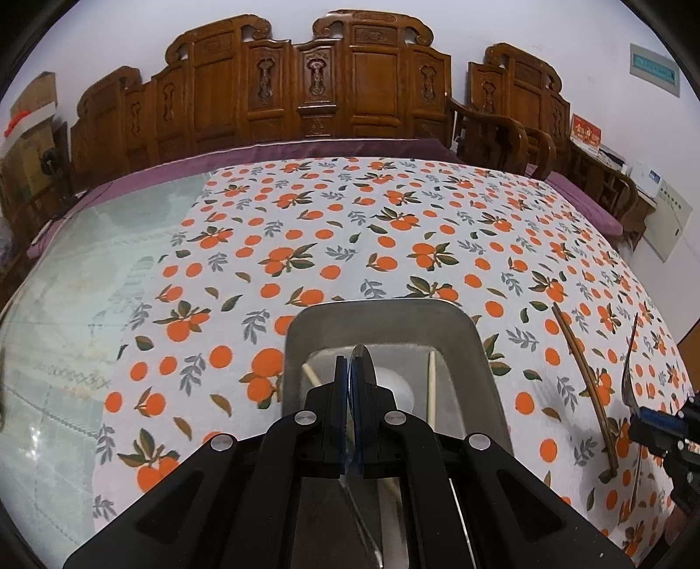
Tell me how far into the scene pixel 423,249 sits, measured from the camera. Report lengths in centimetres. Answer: It's roughly 30.3cm from the lens.
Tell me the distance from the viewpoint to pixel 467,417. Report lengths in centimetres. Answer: Its depth is about 16.4cm.
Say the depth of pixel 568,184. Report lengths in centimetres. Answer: The depth is 90.4cm.
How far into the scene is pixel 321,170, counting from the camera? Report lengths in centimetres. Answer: Estimated at 45.7cm.
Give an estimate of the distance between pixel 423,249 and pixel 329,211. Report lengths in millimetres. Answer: 139mm
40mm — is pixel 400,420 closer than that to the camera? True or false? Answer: false
